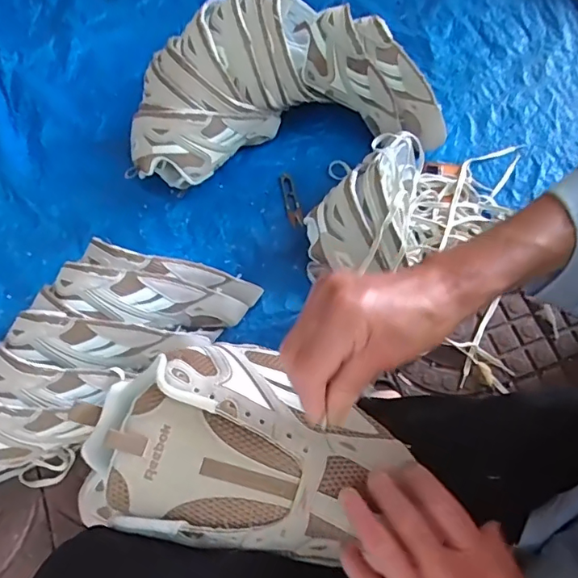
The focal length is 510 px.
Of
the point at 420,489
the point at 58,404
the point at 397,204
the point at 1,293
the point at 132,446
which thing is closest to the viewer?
the point at 420,489

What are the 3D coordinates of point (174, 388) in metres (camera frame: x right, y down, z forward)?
(-0.074, 0.065, 0.326)

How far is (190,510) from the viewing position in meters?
0.313

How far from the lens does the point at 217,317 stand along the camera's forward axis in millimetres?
678

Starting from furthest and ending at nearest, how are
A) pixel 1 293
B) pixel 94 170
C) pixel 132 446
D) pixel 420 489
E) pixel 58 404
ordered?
pixel 94 170, pixel 1 293, pixel 58 404, pixel 132 446, pixel 420 489

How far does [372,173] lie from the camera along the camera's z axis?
0.672 meters

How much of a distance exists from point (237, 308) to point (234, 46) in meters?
0.372

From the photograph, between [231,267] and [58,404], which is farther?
[231,267]

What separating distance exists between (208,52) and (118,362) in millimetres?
446

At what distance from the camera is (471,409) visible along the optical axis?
390 mm

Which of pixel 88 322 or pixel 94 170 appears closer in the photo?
pixel 88 322

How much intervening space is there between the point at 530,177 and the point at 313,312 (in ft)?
2.466

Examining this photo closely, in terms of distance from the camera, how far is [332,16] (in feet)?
2.482

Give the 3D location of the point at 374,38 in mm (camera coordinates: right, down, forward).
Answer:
(122, -354, 736)

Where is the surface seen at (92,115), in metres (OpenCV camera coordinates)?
(-0.351, -0.308, 0.924)

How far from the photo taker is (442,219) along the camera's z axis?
80.3cm

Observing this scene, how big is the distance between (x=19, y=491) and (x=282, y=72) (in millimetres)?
679

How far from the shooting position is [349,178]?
0.682 m

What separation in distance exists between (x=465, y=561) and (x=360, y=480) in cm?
7.7

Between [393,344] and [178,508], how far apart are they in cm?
17.5

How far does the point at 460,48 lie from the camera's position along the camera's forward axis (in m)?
0.968

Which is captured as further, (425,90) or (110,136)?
(110,136)

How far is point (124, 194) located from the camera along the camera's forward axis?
2.776 feet
